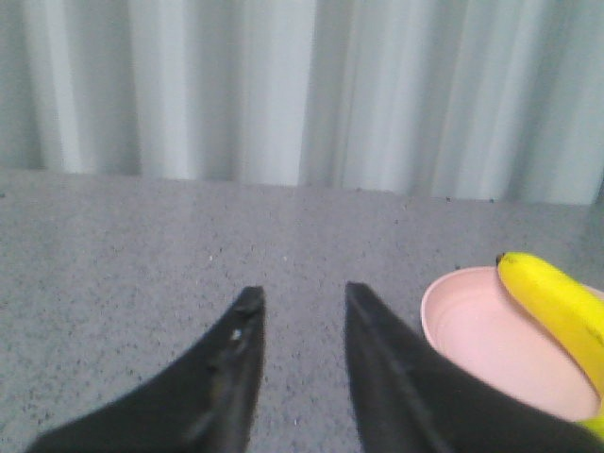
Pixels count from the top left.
Ignoring sideways offset, the bowl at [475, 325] is ahead of the fingertips along the tool axis by 234 millimetres.
Centering the tool tip on the banana calls for a sideways translation of 200 millimetres right.
Relative to the jaws, the side-to-side position of the bowl is 148 millimetres right.
Only counting the approach direction, the banana is forward of the fingertip plane by 218 millimetres.
